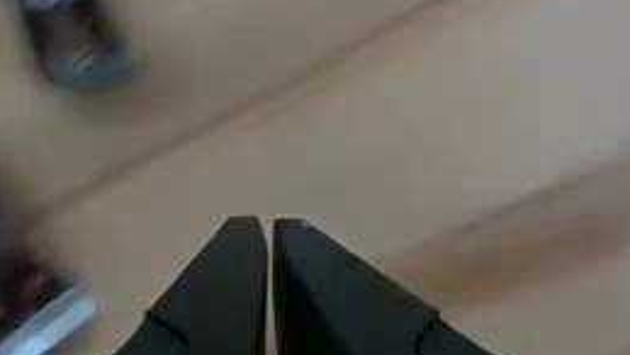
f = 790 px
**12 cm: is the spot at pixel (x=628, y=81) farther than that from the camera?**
Yes.

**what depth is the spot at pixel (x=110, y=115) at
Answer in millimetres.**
Approx. 221 mm.

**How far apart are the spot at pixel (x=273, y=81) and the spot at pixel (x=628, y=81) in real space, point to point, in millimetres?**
Approx. 89 mm.

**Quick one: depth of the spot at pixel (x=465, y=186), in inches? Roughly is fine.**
Approx. 8 in.

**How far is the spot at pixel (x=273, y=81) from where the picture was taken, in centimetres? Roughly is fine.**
Approx. 22 cm.

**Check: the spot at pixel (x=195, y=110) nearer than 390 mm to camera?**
Yes.

